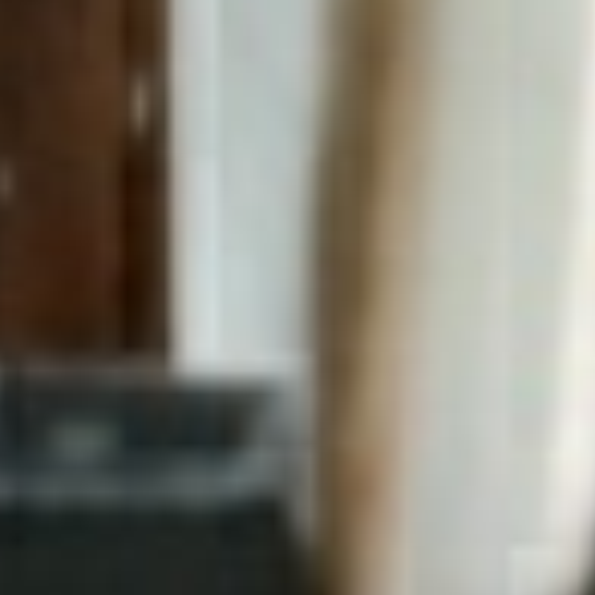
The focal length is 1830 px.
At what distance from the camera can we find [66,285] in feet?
0.919

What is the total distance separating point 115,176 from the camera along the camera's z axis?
0.829ft

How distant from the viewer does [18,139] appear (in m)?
0.324

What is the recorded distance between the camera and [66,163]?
0.284 metres
